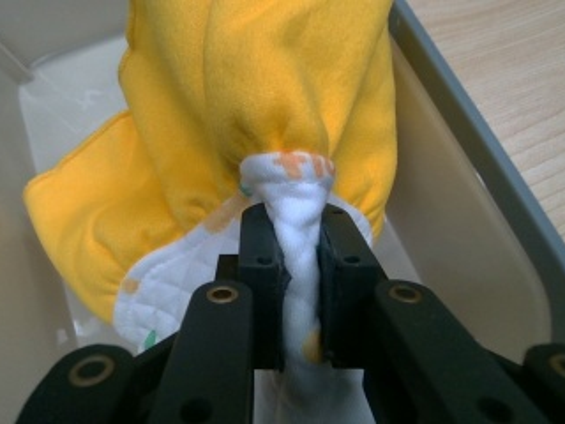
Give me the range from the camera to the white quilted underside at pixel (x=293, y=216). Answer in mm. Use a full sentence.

The distance between the lens and the white quilted underside at pixel (x=293, y=216) is 84mm.

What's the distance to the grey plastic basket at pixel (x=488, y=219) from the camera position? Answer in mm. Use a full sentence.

From where the picture was taken, the grey plastic basket at pixel (x=488, y=219) is about 139mm away.

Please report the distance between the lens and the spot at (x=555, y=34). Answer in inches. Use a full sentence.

The spot at (x=555, y=34) has a depth from the camera of 10.1in.

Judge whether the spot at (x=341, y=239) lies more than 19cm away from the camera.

no

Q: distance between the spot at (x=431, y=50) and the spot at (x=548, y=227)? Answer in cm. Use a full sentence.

The direct distance between the spot at (x=431, y=50) and the spot at (x=548, y=227) works out to 7.1cm.

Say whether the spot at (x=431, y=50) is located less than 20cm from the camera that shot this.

yes

